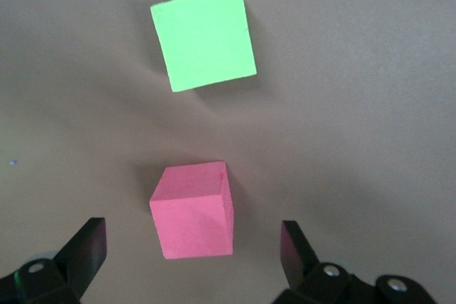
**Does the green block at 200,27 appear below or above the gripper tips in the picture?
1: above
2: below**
1

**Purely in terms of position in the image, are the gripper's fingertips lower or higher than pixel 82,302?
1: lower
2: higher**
2

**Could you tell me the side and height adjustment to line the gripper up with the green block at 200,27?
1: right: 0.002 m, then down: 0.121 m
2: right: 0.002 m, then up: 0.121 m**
2

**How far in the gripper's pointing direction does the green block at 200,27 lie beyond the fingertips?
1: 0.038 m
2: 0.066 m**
1

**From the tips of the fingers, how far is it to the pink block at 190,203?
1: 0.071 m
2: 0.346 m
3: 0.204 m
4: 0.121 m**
1

